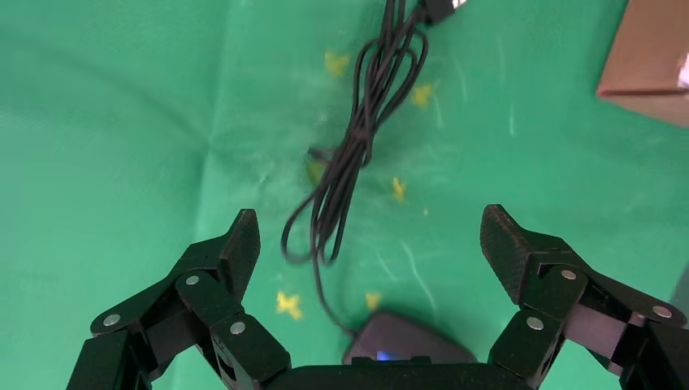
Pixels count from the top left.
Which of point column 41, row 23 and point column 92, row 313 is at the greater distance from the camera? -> Point column 92, row 313.
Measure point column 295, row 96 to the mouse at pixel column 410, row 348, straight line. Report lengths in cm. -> 15.4 cm.
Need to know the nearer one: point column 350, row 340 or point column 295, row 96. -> Point column 295, row 96.
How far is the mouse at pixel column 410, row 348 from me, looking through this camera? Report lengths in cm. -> 20.3 cm.
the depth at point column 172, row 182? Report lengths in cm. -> 18.9 cm.
